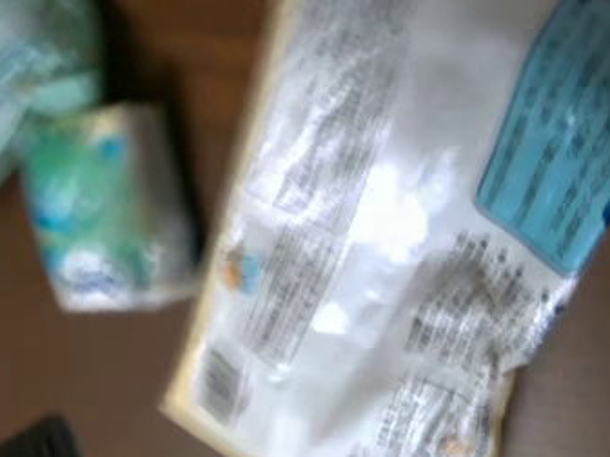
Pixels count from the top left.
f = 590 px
Set the gripper width for the teal packet seen at 98,169: how wide is it? Report lengths in centimetres.

5.8

Distance of the small barcode seen at 220,387 from the lens? Report lengths in centimetres.

20.0

